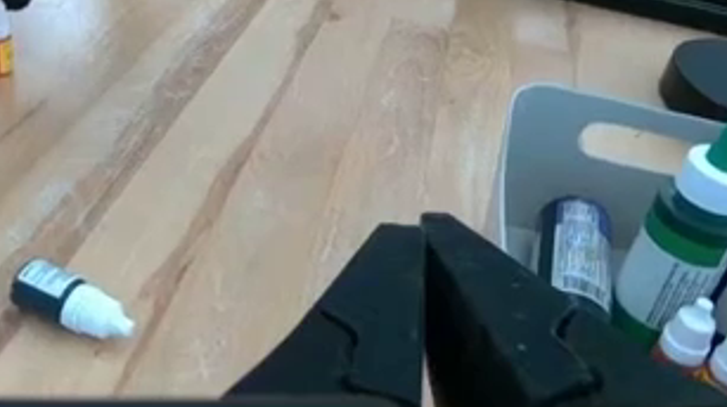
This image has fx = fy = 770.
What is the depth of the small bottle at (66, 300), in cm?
29.6
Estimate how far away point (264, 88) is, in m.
0.47
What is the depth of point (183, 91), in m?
0.45
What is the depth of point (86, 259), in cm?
32.4
